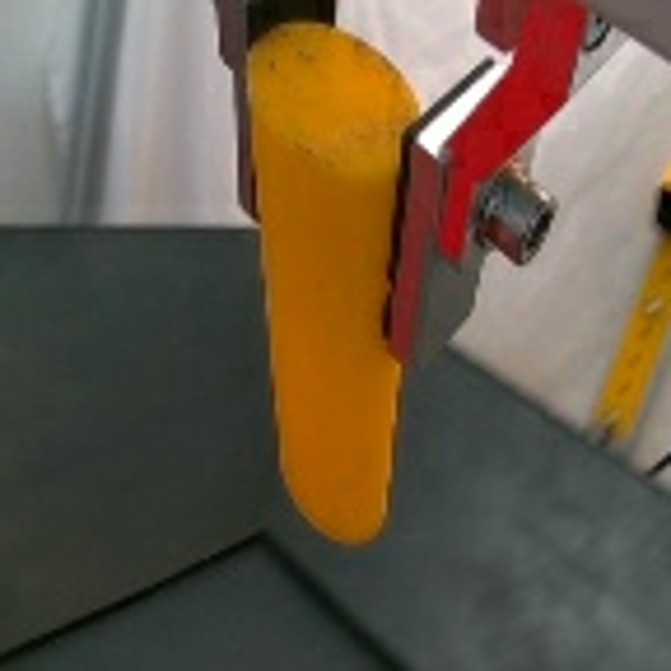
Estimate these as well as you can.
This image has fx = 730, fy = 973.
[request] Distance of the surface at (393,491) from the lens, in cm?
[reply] 60.4 cm
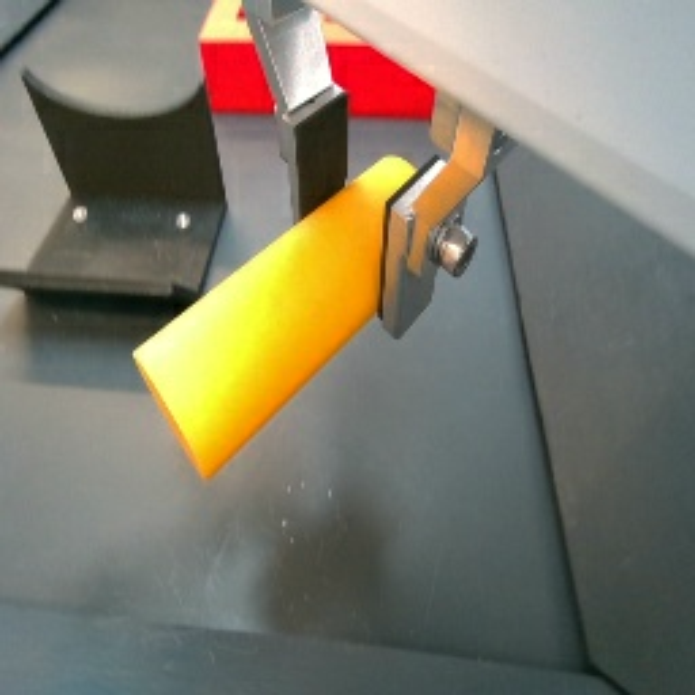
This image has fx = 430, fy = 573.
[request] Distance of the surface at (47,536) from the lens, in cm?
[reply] 20.0 cm
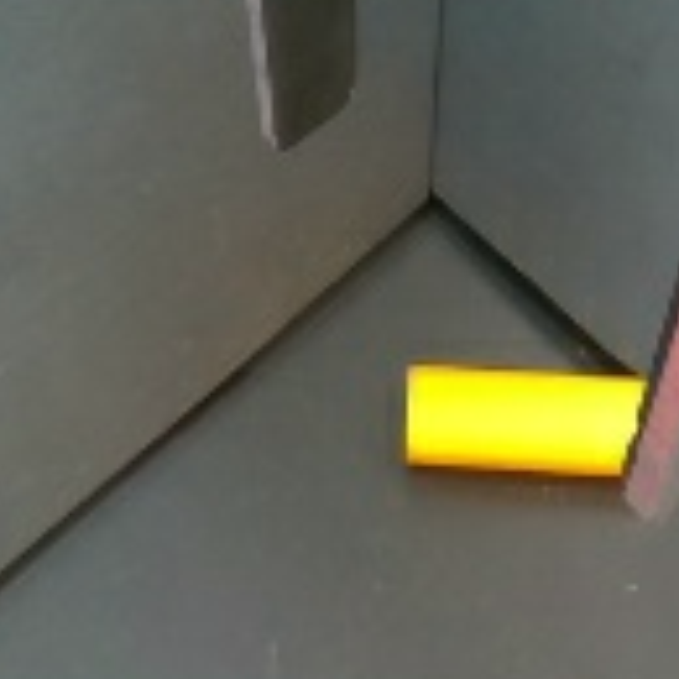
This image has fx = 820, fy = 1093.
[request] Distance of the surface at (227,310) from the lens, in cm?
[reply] 36.5 cm
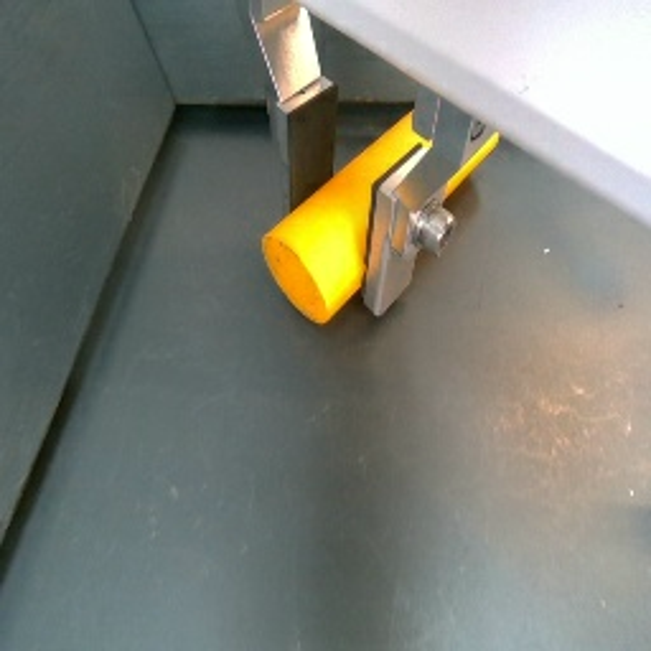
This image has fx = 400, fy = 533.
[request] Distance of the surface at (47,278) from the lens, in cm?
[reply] 13.6 cm
